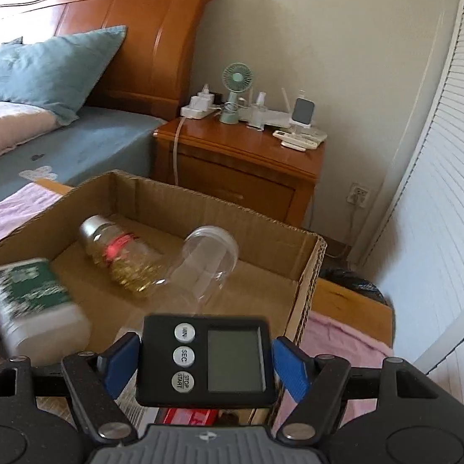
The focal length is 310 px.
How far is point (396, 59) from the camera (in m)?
0.738
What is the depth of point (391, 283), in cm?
84.9
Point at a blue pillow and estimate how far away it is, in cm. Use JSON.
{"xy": [54, 74], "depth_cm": 77.4}
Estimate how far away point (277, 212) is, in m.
0.860
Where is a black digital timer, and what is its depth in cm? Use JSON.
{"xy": [196, 361], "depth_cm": 11.9}
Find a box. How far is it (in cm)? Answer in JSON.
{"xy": [272, 280], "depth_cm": 32.5}
